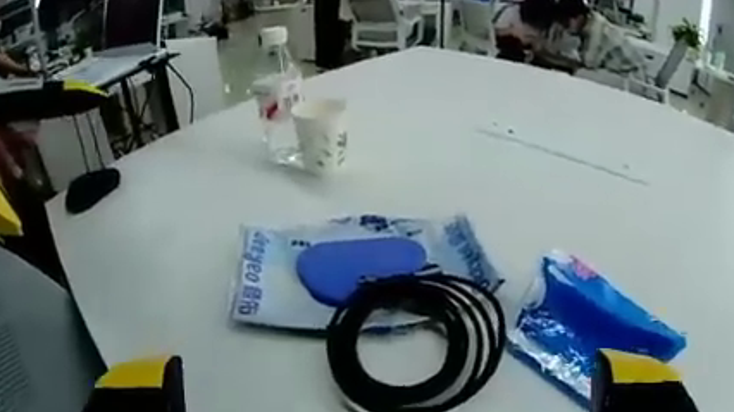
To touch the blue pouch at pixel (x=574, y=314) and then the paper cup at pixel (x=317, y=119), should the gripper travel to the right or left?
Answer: left
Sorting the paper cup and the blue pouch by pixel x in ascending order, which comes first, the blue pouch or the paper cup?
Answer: the paper cup
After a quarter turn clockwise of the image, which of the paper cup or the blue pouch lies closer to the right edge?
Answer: the paper cup
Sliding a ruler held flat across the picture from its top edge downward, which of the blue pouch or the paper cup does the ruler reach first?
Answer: the paper cup
